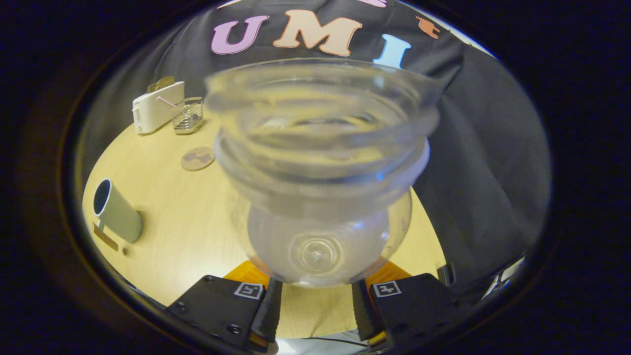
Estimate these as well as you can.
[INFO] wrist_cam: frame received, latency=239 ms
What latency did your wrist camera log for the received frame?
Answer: The logged latency was 239 ms.
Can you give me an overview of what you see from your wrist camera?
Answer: A large transparent container fills the middle of the view, just beyond the two gripper fingers, above a light wood-toned table. A mug, a flat round piece and a few small items sit on the left side of the table. Behind it hangs a dark cloth with colourful letters on it, including U, M and I.
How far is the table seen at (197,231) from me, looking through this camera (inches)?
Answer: approximately 8.0 inches
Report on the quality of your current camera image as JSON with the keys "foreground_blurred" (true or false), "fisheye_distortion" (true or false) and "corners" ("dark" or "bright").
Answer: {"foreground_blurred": true, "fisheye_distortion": true, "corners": "dark"}
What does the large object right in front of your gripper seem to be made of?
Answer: Clear glass or plastic
